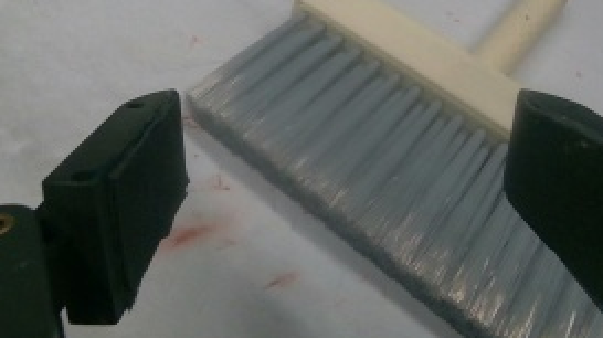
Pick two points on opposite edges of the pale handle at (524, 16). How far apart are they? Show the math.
Real size ≈ 2.1 cm
Endpoints: (512, 6), (543, 32)
Size in the image = √((543 - 512)² + (32 - 6)²) = 40 px
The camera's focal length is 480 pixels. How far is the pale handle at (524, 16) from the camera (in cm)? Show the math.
Distance = focal length · real size / size in the image = 480 · 2.1 / 40 = 25.2 cm
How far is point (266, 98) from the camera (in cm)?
17.3
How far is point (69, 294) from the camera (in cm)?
6.9
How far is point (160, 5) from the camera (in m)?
0.215
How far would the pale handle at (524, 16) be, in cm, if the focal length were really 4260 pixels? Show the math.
Distance = focal length · real size / size in the image = 4260 · 2.1 / 40 = 223.7 cm
